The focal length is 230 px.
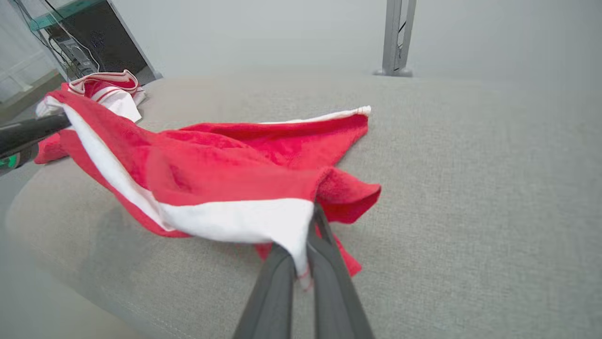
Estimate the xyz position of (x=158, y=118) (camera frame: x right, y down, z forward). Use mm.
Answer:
(-283, -136, 454)

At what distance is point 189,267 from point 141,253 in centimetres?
7.5

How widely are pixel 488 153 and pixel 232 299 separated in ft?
1.089

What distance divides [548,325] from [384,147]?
22.4cm

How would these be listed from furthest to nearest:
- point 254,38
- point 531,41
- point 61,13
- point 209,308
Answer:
point 61,13
point 254,38
point 531,41
point 209,308

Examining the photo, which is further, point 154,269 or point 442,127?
point 442,127

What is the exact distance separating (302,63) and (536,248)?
755mm

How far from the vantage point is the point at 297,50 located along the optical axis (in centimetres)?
73.1

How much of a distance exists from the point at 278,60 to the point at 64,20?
1.304m

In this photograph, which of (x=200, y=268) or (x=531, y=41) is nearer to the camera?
(x=200, y=268)

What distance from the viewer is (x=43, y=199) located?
0.382 metres

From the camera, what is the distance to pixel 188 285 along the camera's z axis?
0.795 ft

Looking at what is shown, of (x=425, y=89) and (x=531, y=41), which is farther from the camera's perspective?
(x=531, y=41)

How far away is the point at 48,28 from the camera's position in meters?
1.151

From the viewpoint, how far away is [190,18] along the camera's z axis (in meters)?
0.771

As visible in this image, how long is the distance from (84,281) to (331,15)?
2.517 feet

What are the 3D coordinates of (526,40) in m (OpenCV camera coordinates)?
(0.532, -0.347, 0.515)

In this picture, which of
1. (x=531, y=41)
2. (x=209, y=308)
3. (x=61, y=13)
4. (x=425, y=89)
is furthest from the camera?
(x=61, y=13)

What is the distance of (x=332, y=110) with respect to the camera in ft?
1.206

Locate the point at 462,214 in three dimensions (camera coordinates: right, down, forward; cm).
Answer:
(16.2, 2.7, 22.9)

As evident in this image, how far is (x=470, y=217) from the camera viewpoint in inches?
8.90

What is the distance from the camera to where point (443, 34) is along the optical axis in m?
0.575

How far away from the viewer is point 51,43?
1.233 m
